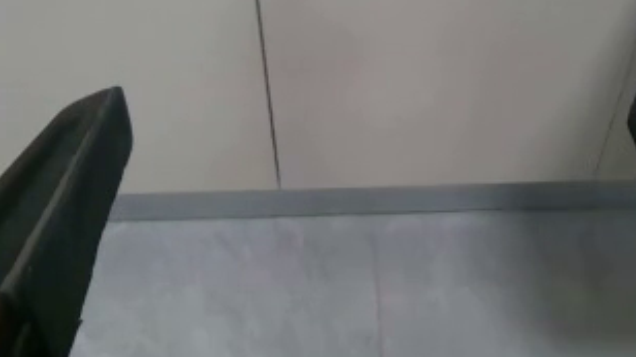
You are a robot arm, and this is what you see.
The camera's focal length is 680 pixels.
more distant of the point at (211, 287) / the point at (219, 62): The point at (211, 287).
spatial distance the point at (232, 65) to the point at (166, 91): 8.7 cm.
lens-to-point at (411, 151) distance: 84.3 cm.
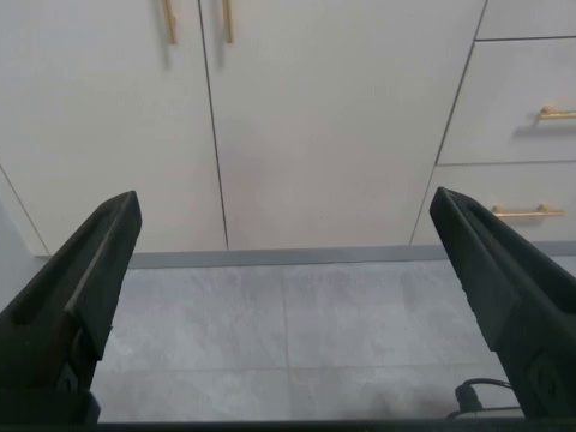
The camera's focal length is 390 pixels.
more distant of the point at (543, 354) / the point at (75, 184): The point at (75, 184).
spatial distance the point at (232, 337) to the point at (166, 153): 42.6 cm.
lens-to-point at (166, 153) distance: 69.2 cm.
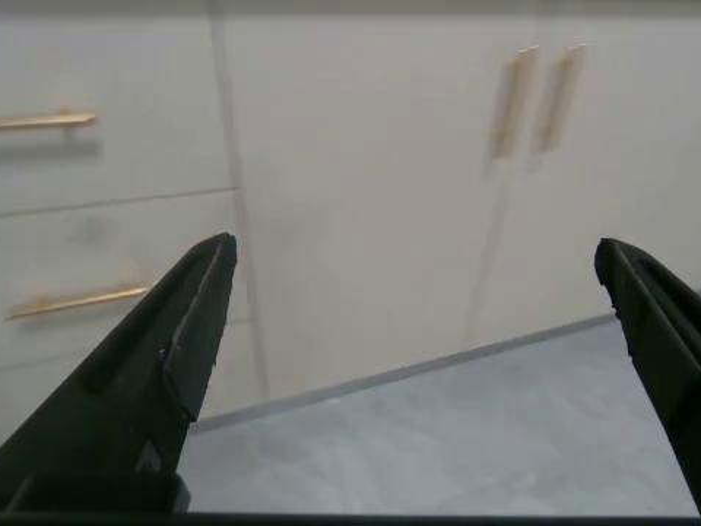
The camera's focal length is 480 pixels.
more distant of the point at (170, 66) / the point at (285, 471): The point at (285, 471).
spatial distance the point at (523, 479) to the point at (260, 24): 88.6 cm.
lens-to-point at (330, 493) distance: 87.0 cm.
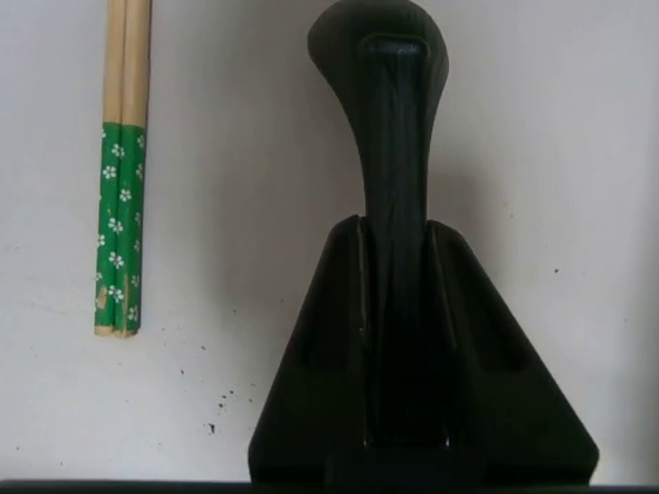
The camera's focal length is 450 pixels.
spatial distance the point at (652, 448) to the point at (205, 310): 18.2 cm.
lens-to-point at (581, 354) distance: 16.9 cm.
